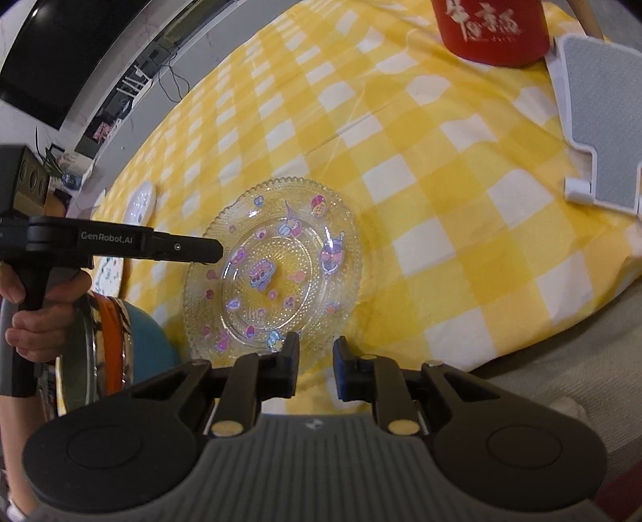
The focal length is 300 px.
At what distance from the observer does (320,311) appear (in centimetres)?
16.5

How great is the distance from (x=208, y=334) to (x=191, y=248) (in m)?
0.060

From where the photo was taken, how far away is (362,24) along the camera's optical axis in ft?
0.796

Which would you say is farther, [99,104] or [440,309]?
[99,104]

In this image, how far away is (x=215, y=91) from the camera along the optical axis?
395 millimetres

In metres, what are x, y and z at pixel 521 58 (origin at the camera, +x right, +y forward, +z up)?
(0.144, 0.135, 0.150)

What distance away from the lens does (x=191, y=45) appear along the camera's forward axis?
3.850 ft

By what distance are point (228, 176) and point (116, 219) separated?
349mm

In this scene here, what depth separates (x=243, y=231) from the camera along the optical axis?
0.670 feet

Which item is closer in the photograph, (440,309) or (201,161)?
(440,309)

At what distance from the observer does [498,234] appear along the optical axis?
5.51 inches

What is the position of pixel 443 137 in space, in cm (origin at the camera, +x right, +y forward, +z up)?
(8.3, 17.2, 8.7)

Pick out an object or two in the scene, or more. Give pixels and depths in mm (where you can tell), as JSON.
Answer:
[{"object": "glass plate", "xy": [276, 269]}, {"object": "bowl", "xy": [120, 346], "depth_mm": 177}]

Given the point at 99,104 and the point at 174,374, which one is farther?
the point at 99,104

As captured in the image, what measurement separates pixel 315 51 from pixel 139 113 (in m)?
1.654

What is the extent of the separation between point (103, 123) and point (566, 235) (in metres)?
2.374

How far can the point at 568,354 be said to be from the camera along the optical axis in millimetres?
109

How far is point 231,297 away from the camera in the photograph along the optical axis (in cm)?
19.3
